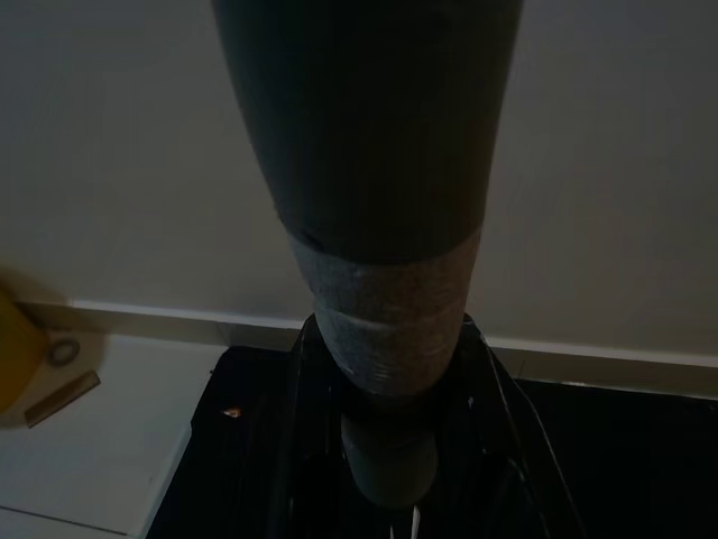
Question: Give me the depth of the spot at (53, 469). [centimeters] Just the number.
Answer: 77.1

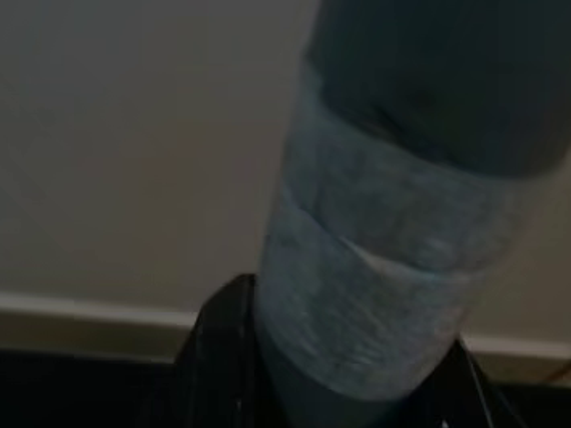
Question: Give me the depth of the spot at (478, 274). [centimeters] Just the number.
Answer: 6.1

